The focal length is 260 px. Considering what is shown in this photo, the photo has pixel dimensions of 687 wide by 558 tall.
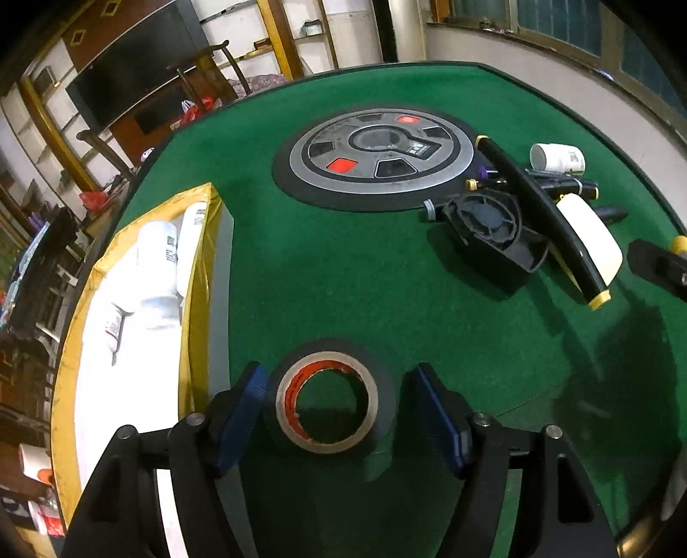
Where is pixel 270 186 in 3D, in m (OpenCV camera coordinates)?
(-0.065, -0.104, 0.229)

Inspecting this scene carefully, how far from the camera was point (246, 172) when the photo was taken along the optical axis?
255 mm

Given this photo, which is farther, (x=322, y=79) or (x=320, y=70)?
(x=320, y=70)

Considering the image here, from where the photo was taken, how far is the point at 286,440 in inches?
4.63

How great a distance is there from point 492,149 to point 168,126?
8.037 feet

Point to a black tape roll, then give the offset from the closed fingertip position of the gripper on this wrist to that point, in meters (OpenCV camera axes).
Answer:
(387, 399), offset (0.022, 0.013, -0.017)

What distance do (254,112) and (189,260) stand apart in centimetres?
39.4

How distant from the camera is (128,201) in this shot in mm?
330

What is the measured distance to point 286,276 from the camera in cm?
17.0

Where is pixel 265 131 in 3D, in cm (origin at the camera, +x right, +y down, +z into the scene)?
(-10.4, -23.2, 31.1)

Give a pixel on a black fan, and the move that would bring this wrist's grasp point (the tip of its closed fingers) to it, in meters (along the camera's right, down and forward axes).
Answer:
(485, 215), offset (0.085, -0.082, 0.000)

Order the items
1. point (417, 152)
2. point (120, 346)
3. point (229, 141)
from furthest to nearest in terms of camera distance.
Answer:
point (229, 141)
point (417, 152)
point (120, 346)

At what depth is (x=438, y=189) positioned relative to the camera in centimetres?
18.4

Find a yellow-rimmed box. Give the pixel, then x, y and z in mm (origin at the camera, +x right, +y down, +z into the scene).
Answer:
(198, 275), at (-76, -11, 127)

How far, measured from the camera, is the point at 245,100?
46.2 cm

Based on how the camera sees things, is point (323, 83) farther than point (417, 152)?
Yes

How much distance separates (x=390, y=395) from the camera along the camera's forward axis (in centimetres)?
11.7

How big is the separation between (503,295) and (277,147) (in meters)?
0.284

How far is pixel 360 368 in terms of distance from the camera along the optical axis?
119mm

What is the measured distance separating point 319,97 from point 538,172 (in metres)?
0.369

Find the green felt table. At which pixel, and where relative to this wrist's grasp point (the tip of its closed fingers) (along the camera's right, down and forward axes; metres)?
[344, 275], offset (0.003, -0.047, 0.031)
